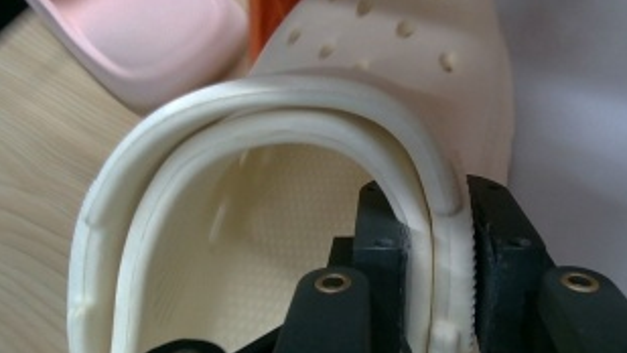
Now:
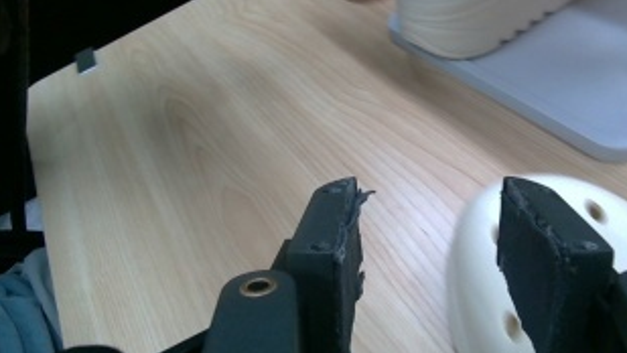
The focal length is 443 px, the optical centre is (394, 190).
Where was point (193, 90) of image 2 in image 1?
out of view
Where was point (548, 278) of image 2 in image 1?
on the gripper
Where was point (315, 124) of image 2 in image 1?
out of view
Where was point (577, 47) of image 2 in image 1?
[590, 163]
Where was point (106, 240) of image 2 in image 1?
out of view
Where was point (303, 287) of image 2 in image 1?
on the gripper
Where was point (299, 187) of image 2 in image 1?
out of view
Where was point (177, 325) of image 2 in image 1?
out of view
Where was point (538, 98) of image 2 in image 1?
hidden
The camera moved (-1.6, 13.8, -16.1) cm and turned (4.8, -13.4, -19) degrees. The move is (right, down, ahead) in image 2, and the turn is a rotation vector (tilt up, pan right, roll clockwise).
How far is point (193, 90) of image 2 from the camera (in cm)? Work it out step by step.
Same point in image 1: out of view, so can't triangulate
Estimated depth ≈ 40.3 cm
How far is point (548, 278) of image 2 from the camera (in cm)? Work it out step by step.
Same point in image 1: it moves with the camera, so can't triangulate
Estimated depth ≈ 7.6 cm
